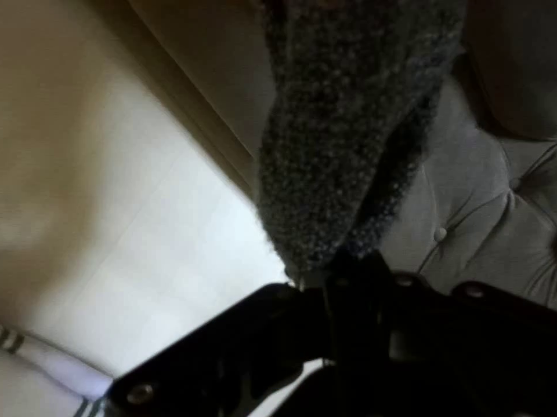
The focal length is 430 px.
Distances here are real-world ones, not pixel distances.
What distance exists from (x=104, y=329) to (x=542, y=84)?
0.617m

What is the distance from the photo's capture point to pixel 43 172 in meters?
0.426

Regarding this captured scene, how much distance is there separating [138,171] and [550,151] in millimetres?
577

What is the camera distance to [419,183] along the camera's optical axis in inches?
24.26

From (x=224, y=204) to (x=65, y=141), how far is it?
22.9cm

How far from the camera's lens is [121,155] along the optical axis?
0.498 m

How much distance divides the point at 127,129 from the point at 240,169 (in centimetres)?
16.7

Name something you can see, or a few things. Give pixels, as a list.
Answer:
- cloth [342,133]

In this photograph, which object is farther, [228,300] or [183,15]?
[228,300]

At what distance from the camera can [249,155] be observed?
1.863ft

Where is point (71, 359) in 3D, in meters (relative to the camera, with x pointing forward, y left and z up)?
(0.369, 0.180, -0.132)

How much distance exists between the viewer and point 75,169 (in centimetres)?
45.1

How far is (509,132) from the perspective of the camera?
25.47 inches

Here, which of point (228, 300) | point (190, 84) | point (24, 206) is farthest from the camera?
point (228, 300)

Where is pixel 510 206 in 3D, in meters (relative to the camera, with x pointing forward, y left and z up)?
(0.604, -0.328, 0.003)

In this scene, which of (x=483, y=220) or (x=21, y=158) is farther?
(x=483, y=220)

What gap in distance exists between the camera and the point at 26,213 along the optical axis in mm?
413

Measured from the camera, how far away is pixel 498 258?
1.864 feet
